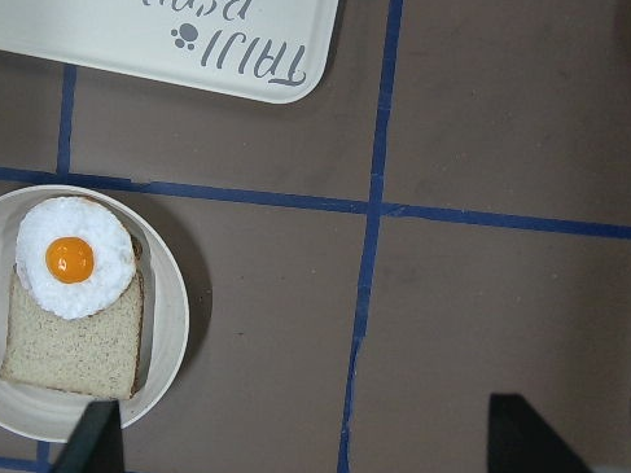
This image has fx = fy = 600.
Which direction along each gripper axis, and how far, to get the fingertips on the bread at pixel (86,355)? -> Left by 14.5 centimeters / down by 10.1 centimeters / forward by 29.6 centimeters
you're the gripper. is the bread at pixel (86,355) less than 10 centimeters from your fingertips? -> No
